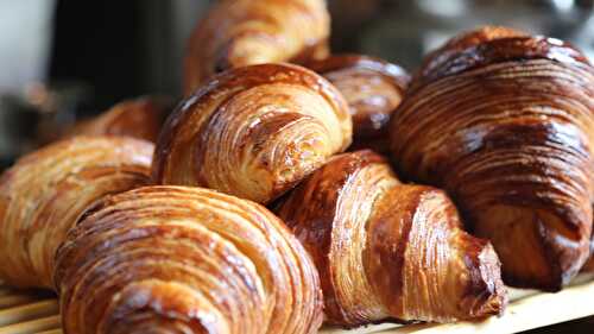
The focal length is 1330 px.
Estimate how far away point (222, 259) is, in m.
0.481
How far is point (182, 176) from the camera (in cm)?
55.8
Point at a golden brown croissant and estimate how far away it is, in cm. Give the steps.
Position in the image: (390, 247)
Edges: (295, 190), (499, 312)
Size in the image = √((499 − 295)² + (312 − 190)²) = 238 px
Physical size ≈ 9.5 cm
Distance from the camera = focal length × physical size ÷ size in the image = 1330 × 9.5 ÷ 238 = 53.1 cm
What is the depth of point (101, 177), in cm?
60.3
